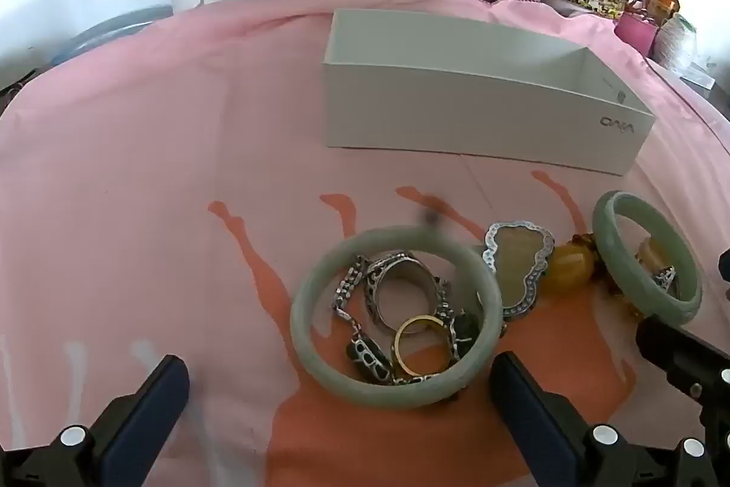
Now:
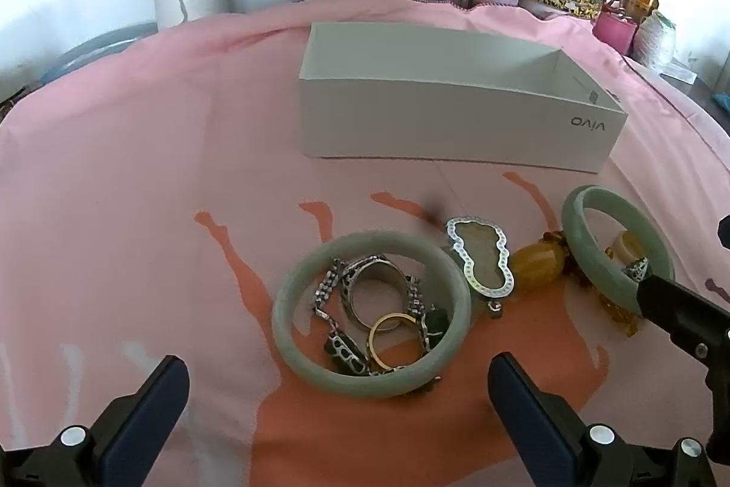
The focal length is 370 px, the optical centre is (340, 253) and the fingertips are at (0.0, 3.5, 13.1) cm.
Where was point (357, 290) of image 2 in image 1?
[382, 290]
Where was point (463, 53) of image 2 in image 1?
[490, 46]
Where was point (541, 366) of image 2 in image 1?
[568, 376]
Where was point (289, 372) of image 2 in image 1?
[308, 378]
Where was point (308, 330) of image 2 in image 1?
[329, 332]
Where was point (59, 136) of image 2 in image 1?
[68, 119]
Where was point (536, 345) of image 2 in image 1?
[564, 354]
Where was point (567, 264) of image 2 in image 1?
[596, 269]
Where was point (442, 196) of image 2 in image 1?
[470, 194]
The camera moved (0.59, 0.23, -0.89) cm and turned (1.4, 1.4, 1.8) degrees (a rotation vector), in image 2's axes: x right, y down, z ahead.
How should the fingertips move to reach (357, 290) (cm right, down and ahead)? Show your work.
Same point in image 1: (382, 290)
Lens distortion: small
Without the rotation = (382, 290) rotated by (-1.4, -1.4, -1.8) degrees = (374, 298)
Parallax in x = 374 - 357 = 17 px
Pixels from centre = 374 - 340 = 34 px
Depth = (focal length · move right - pixels from centre · move ahead) / parallax = (370 · 0.59 - 34 · (-0.89)) / 17 = (218.3 - (-30.26)) / 17 = 248.56 / 17 = 14.6 cm
Right of the camera = (x - centre x) · depth / focal length = (357 - 340) · 14.6 / 370 = 0.7 cm
Down from the camera = (y - centre y) · depth / focal length = (290 - 253) · 14.6 / 370 = 1.5 cm
Offset = (right, down, depth) - fingertips = (0.7, 1.5, 14.6) - (0.0, 3.5, 13.1) = (0.7, -2.0, 1.5) cm
If I closed now, would that point be between the fingertips? no
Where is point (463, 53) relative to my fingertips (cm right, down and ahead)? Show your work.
Same point in image 1: (490, 46)
Lens distortion: too large to triangulate
Depth by eye ≈ 21.3 cm
Right of the camera ≈ 8.3 cm
Down from the camera ≈ -13.5 cm
Offset = (right, down, depth) - fingertips = (8.3, -13.5, 21.3) - (0.0, 3.5, 13.1) = (8.3, -17.0, 8.2) cm
If I closed now, would that point be between the fingertips? no
